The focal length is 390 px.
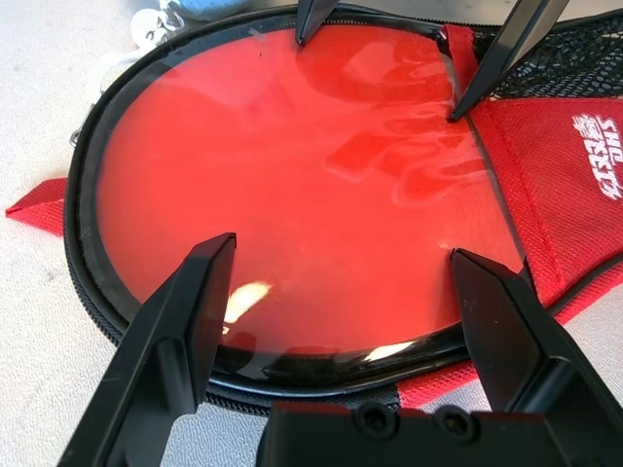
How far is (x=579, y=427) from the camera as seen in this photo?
2.86 inches

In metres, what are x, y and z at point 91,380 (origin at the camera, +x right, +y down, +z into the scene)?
(-0.072, 0.048, 0.125)

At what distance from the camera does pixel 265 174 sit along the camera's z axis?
0.470 ft

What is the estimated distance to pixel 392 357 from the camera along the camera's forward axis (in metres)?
0.111

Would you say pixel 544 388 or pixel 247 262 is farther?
pixel 247 262

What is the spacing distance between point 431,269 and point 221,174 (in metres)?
0.082

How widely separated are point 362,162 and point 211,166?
5.7 cm

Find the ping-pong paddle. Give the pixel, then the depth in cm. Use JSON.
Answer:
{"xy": [292, 186], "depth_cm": 14.0}

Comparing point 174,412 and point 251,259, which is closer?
point 174,412

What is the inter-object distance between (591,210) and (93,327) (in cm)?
17.5

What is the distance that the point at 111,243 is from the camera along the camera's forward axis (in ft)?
0.415

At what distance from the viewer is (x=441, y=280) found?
0.394ft

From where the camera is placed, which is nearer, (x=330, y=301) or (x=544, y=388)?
(x=544, y=388)

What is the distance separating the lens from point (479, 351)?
10.2cm

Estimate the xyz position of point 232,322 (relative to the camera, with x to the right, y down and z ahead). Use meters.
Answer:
(-0.024, 0.026, 0.116)

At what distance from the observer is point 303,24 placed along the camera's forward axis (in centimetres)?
17.5

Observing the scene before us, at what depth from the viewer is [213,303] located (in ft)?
0.326

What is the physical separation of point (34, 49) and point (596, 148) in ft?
0.849

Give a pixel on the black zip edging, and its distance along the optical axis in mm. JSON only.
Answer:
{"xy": [88, 264], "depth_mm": 123}
